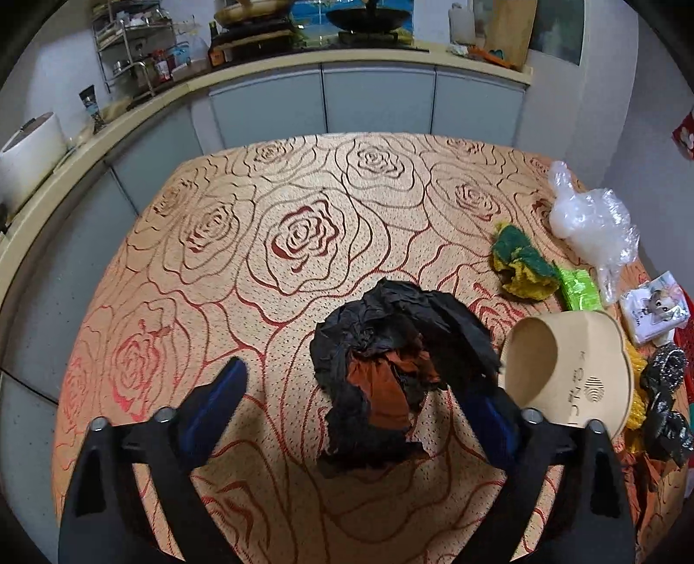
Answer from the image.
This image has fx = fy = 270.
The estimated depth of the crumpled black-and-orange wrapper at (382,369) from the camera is 98 mm.
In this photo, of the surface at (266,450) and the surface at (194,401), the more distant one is the surface at (266,450).
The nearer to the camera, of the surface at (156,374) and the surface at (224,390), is the surface at (224,390).
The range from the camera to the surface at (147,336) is 162 mm.
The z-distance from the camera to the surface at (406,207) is 229 mm.
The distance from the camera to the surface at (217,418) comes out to 78 mm.
